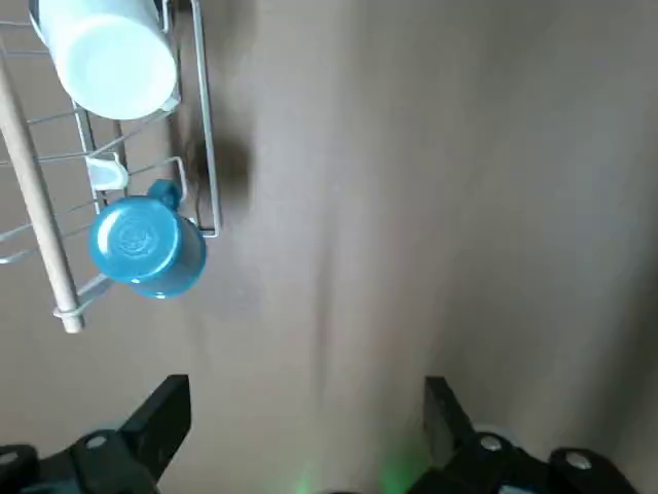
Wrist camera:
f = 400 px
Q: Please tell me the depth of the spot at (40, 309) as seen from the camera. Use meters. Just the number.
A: 0.51
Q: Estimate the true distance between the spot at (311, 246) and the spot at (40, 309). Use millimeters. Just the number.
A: 362
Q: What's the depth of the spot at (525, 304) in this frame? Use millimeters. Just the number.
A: 466
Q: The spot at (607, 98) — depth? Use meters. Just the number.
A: 0.37
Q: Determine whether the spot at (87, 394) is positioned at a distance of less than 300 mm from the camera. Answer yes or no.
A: no
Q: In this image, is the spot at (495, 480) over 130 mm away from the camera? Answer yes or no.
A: no
